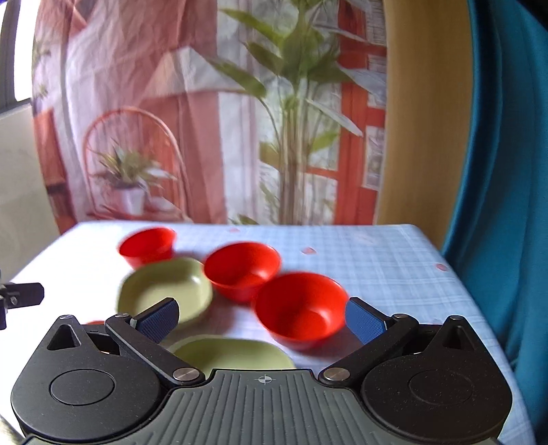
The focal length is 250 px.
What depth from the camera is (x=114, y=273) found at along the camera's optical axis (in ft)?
1.463

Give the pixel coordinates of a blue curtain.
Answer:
(507, 170)

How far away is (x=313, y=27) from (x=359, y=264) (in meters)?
0.522

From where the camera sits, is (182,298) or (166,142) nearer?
(182,298)

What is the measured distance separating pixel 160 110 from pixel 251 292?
0.538 metres

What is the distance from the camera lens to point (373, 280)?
40.5cm

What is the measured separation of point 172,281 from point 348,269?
1.004ft

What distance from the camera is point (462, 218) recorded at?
530mm

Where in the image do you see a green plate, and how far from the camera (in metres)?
(233,355), 0.278 metres

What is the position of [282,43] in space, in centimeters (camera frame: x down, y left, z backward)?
(-44.0, -4.7, -45.6)

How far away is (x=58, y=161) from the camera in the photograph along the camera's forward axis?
73.2 cm

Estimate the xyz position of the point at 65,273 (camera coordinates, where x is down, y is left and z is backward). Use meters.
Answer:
(0.075, 0.430, -0.441)

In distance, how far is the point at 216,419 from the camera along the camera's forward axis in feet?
0.137

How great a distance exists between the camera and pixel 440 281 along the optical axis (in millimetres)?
378

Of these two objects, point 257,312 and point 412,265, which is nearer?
point 257,312

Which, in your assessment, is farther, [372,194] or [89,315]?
[372,194]

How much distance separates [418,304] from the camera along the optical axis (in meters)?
0.342

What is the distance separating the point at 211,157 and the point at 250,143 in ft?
0.364

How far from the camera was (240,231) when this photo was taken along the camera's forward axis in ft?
1.922
